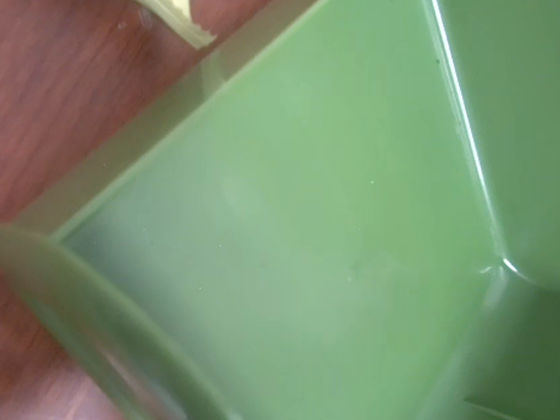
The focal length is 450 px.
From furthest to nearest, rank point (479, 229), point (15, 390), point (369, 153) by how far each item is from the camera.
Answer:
point (479, 229) > point (369, 153) > point (15, 390)

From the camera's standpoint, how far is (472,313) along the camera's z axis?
244 mm

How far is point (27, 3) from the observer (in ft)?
0.305

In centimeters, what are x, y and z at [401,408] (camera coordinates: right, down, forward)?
(4.9, 7.9, 20.4)

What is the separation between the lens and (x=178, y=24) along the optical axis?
0.104 meters

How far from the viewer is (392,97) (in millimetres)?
187

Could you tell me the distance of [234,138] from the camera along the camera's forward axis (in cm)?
13.4

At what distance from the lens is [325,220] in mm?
165

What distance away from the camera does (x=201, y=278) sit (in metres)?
0.129

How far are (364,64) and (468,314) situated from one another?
0.132 meters

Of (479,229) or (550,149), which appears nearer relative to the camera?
(550,149)

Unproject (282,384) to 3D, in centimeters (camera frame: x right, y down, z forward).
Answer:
(0.0, 5.5, 15.3)

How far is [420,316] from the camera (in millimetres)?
212

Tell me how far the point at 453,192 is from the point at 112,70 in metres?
0.168

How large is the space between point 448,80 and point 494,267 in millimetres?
98

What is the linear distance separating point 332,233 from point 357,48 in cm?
6.2

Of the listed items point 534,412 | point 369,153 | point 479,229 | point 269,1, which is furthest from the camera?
point 479,229

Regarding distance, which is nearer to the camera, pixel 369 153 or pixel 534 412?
pixel 369 153

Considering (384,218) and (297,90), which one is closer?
(297,90)

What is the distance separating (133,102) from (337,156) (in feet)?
0.260

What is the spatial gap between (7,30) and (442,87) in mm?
176

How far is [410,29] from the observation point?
19.2cm

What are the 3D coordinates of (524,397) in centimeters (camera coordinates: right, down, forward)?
(10.4, 7.8, 22.3)
